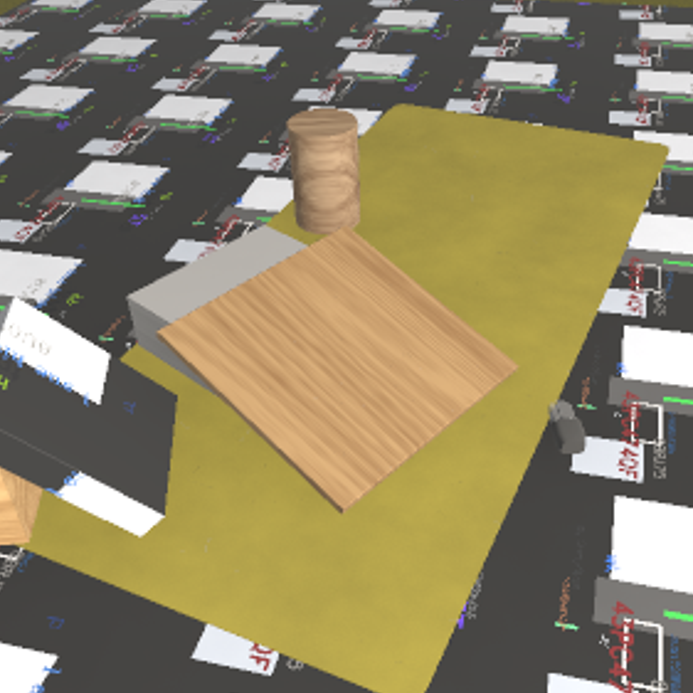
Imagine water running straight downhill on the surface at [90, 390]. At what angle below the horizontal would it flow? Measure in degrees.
46°.
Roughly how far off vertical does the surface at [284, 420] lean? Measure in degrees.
72°.
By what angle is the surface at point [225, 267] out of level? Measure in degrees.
0°.
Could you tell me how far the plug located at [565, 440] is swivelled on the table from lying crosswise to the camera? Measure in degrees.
87°.
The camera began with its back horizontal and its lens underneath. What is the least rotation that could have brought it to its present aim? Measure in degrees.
53°.
